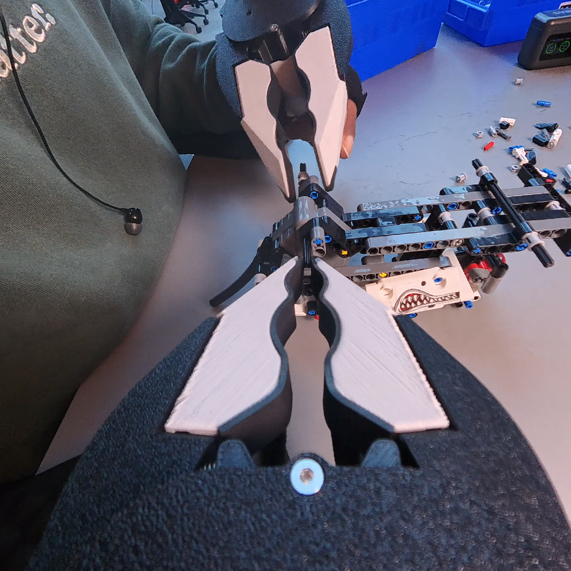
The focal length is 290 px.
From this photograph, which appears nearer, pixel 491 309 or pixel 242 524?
pixel 242 524

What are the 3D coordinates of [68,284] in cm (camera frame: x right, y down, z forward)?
(-13.7, 0.0, 20.2)

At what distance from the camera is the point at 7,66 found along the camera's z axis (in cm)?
19.0

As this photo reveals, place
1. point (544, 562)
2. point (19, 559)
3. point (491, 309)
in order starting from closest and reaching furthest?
point (544, 562)
point (19, 559)
point (491, 309)

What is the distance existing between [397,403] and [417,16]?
635 mm

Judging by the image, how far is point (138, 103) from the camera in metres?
0.30

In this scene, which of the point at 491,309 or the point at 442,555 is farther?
the point at 491,309

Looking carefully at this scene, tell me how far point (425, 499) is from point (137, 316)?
25.4 centimetres

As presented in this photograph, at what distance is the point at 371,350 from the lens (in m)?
0.08

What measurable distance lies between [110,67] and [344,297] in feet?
1.01

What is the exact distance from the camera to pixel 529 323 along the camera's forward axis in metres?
0.19

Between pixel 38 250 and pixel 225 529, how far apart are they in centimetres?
20.9

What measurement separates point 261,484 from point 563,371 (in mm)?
212

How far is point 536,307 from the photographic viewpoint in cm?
19.3

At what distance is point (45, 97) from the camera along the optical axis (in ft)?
0.69

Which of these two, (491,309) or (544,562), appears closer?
(544,562)

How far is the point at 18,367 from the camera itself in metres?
0.19

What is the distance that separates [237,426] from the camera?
6.5cm

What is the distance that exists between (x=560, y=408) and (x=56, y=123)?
36.7cm

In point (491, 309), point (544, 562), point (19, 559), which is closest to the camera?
point (544, 562)

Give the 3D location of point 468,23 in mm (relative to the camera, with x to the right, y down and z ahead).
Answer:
(338, -477, 511)

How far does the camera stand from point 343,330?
0.09 meters

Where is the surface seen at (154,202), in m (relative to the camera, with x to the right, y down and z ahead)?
(-0.122, -0.078, 0.291)
